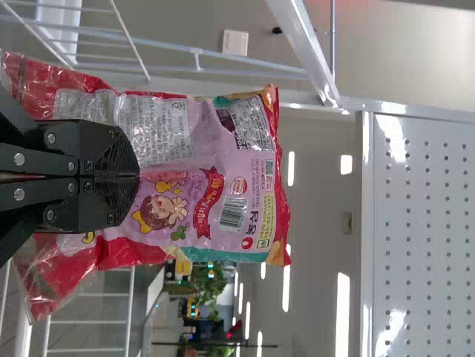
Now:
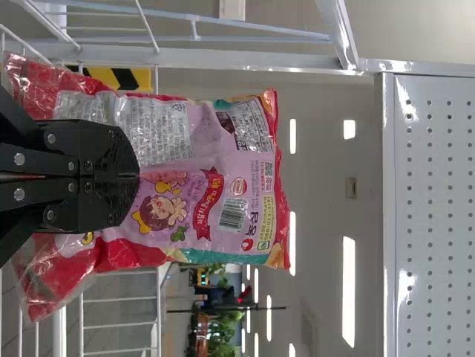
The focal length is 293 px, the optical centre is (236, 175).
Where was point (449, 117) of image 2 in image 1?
[426, 156]
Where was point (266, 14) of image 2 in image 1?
[267, 51]
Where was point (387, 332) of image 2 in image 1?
out of view
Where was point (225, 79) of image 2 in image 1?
hidden
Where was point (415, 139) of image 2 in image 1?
[394, 176]
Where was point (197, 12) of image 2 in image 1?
[201, 46]
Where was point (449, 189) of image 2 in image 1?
[427, 227]
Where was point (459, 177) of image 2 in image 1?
[436, 216]
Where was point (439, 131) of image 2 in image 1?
[417, 169]
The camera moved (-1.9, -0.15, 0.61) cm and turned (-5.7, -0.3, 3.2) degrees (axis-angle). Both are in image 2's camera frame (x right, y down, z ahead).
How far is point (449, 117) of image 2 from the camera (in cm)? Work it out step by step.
In image 1: (426, 156)
Lens distortion: small
With the camera's turn undone = (426, 156) rotated by (5.7, 0.3, -3.2) degrees = (429, 115)
Shift in x = 429 - 449 = -20 px
Pixels from centre = 429 - 236 = 193 px
Depth = (focal length × move right - pixels from centre × move ahead) / shift = (293 × (-1.9) - 193 × 0.61) / (-20) = (-556.7 - 117.73) / (-20) = -674.43 / (-20) = 33.7 cm
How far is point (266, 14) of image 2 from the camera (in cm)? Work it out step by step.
In image 1: (267, 51)
Lens distortion: small
With the camera's turn undone = (267, 51) rotated by (5.7, 0.3, -3.2) degrees = (262, 13)
Shift in x = 262 - 266 = -4 px, too small to triangulate
Estimated depth ≈ 133.5 cm
